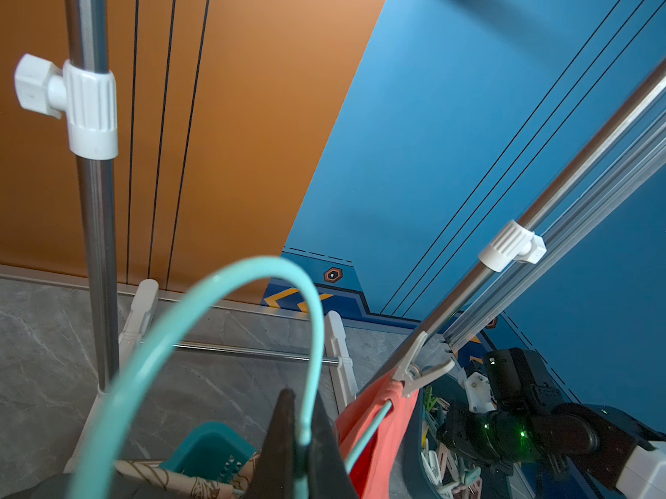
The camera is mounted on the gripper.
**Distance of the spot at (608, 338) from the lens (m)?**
0.607 m.

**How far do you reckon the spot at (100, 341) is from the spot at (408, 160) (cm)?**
51.1 cm.

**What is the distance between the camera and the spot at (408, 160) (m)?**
0.514 m.

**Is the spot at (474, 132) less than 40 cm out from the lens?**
No.

